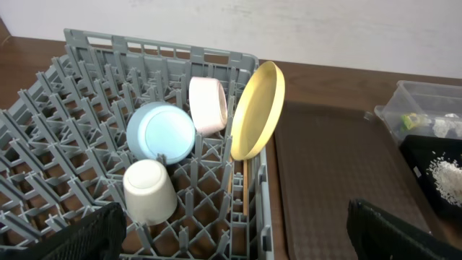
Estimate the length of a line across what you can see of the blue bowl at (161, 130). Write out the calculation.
Real span ≈ 10.9 cm
Edges: (128, 126), (194, 138)
Span in the image = √((194 - 128)² + (138 - 126)²) = 67 px
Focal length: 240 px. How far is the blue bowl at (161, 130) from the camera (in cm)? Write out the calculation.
Distance = focal length · real span / span in the image = 240 · 10.9 / 67 = 39.0 cm
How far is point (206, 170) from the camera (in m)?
0.437
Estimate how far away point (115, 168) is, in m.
0.413
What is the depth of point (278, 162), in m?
0.490
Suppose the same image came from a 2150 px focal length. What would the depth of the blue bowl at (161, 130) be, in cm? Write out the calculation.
Distance = focal length · real span / span in the image = 2150 · 10.9 / 67 = 349.8 cm
